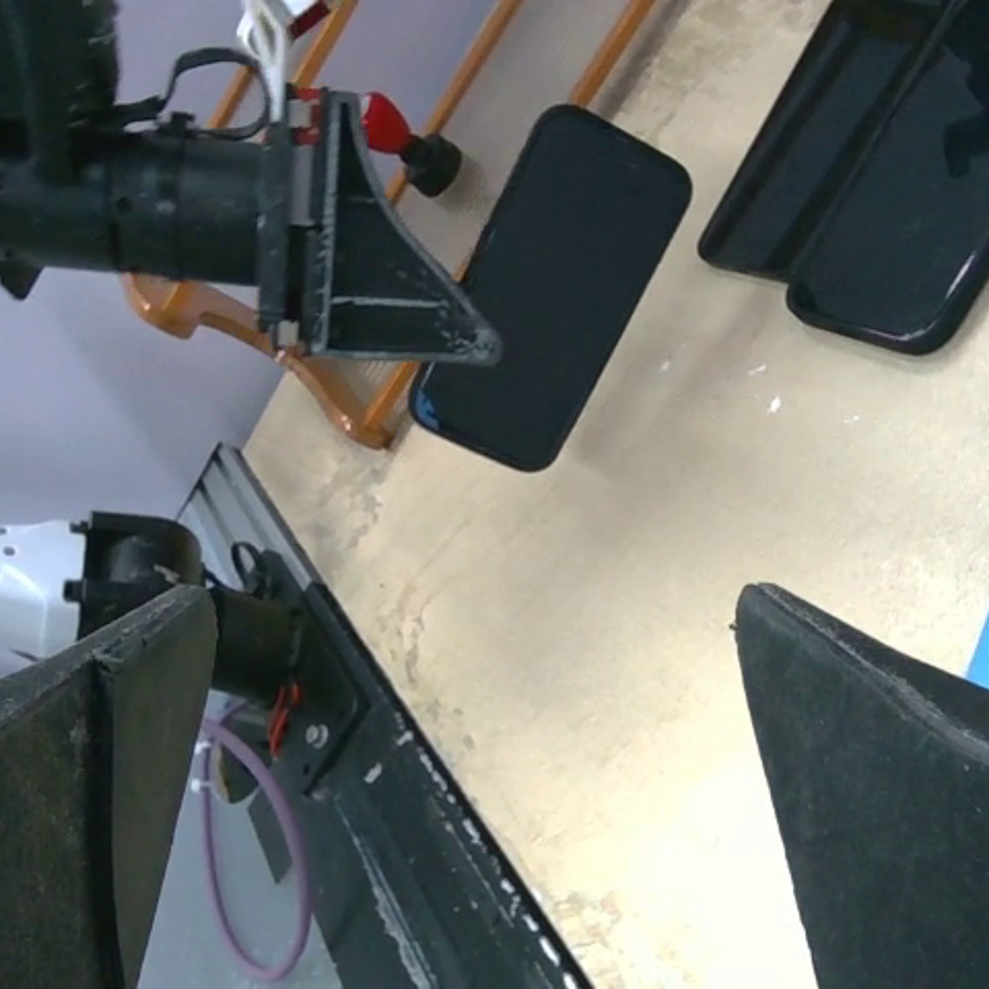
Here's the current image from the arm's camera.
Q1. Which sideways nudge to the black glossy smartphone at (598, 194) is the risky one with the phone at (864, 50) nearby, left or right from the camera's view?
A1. Right.

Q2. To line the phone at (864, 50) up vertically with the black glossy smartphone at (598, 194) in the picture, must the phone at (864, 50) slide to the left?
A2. Yes.

